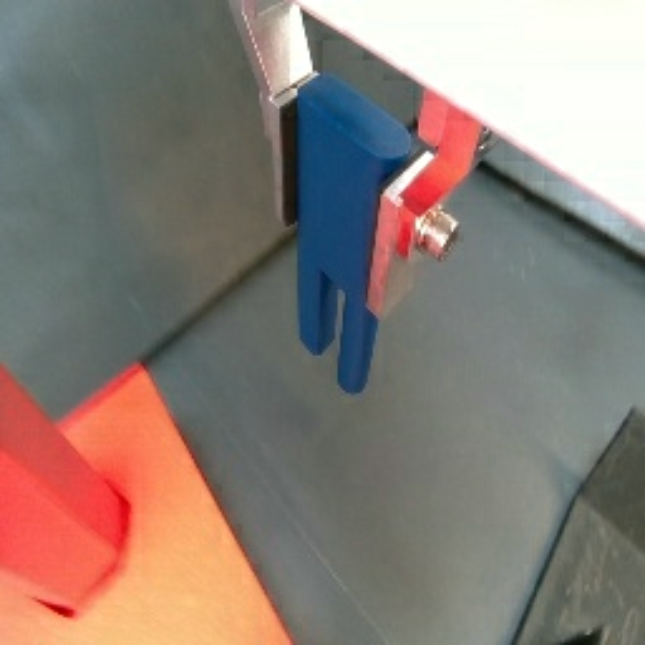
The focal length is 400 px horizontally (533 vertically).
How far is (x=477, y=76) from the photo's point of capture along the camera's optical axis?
71 mm

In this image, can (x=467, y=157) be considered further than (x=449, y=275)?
No

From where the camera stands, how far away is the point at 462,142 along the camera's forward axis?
4.00 inches

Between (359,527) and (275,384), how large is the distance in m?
0.076

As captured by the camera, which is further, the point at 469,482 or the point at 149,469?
the point at 469,482

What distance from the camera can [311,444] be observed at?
8.35 inches

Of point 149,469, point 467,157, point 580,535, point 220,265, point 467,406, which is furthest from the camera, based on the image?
point 220,265

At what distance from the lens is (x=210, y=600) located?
0.132 meters

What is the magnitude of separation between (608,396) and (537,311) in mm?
53

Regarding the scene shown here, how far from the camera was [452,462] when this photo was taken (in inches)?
8.10

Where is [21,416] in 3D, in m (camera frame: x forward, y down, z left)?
(0.097, 0.017, 0.073)

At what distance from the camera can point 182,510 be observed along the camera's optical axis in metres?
0.147

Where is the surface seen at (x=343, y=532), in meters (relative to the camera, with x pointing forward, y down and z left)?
(0.191, 0.075, -0.014)

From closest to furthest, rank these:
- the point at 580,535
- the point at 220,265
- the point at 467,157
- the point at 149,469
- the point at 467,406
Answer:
the point at 467,157
the point at 149,469
the point at 580,535
the point at 467,406
the point at 220,265

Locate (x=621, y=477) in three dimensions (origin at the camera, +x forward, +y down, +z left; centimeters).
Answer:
(18.0, 5.3, -14.1)

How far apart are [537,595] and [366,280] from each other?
13.2 centimetres

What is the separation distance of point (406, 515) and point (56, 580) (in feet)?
0.477

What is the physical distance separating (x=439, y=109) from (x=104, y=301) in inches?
7.57

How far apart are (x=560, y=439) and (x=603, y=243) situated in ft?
0.434

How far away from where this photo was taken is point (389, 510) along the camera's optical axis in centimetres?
19.5

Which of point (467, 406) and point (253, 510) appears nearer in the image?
point (253, 510)

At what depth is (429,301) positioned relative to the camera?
25.7 cm

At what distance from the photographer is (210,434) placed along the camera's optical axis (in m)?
0.216
